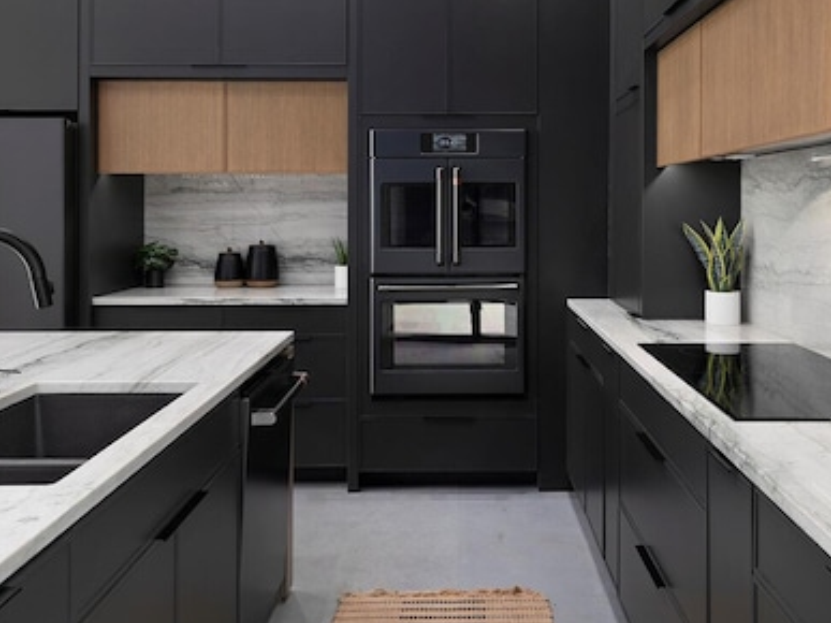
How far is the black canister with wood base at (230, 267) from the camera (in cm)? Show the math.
Opposite edges: (229, 247), (229, 287)
Physical span ≈ 20.9 cm
Span in the image = 287 - 247 = 40 px
Focal length ≈ 830 px
Distance = focal length · physical span / span in the image = 830 · 20.9 / 40 = 433.7 cm
